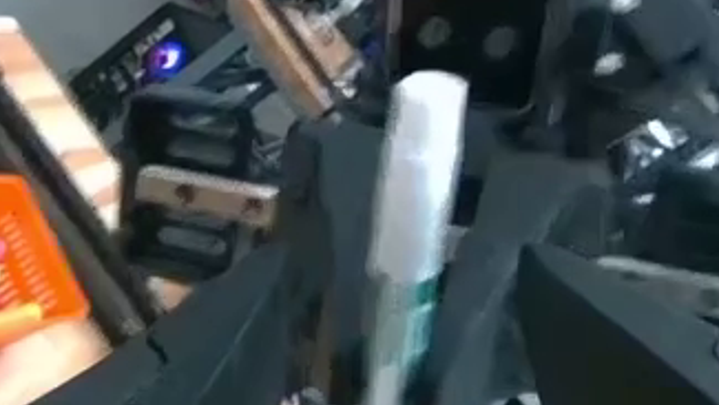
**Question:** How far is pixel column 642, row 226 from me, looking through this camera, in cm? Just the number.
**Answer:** 19.1

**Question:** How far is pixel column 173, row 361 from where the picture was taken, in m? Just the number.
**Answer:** 0.069

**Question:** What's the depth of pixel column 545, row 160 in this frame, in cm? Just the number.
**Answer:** 17.9

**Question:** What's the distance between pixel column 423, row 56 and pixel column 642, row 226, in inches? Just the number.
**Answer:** 3.0

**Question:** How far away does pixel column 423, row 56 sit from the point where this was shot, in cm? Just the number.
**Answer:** 20.8

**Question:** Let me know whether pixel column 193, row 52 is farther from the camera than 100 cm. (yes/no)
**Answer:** Yes

